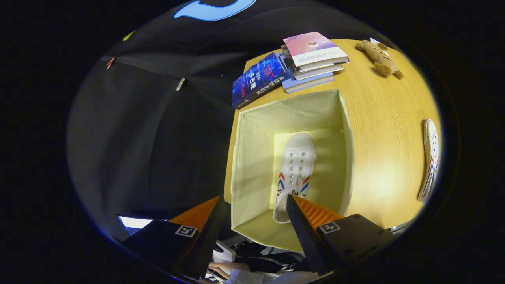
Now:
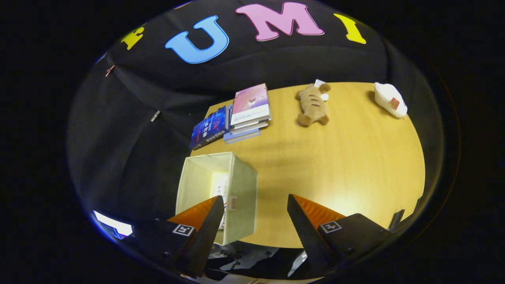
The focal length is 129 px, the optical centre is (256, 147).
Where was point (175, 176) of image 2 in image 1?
[215, 147]
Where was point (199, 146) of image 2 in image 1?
[245, 102]
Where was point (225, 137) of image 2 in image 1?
[286, 84]
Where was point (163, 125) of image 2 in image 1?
[191, 92]
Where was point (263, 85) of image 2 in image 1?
[317, 33]
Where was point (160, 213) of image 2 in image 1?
[200, 194]
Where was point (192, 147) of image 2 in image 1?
[236, 105]
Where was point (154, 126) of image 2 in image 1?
[181, 96]
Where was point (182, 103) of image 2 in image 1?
[210, 64]
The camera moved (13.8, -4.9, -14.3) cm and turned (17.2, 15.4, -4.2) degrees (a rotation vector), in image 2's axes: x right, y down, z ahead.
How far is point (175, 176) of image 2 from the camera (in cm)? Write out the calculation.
In image 1: (215, 147)
Lens distortion: too large to triangulate
Depth ≈ 85.5 cm
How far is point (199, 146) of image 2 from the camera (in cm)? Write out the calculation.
In image 1: (245, 102)
Lens distortion: too large to triangulate
Depth ≈ 63.2 cm
